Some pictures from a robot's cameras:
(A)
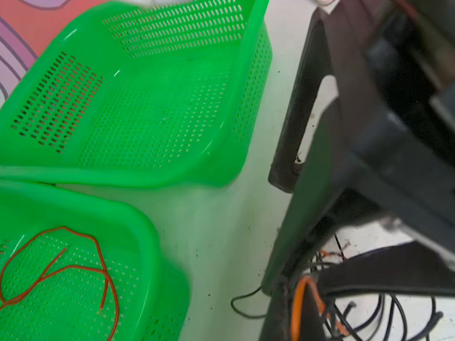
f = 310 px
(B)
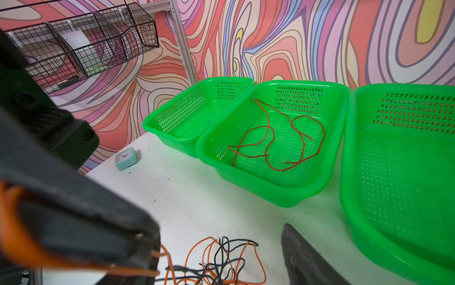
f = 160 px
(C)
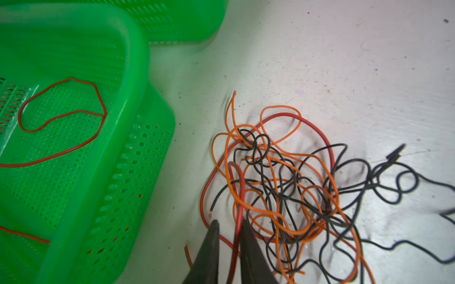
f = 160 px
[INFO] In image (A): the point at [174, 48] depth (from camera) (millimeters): 487
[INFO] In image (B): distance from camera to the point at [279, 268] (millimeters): 246
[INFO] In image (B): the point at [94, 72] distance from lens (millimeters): 447
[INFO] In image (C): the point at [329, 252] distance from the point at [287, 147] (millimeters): 86
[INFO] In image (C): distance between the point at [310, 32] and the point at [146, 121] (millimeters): 192
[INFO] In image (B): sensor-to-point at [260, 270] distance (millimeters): 250
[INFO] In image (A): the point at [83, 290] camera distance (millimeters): 411
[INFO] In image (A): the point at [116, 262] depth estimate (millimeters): 398
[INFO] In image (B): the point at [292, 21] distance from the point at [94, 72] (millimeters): 571
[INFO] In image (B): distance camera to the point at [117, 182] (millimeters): 481
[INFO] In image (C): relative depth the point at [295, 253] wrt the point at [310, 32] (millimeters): -42
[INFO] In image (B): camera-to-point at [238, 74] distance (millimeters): 655
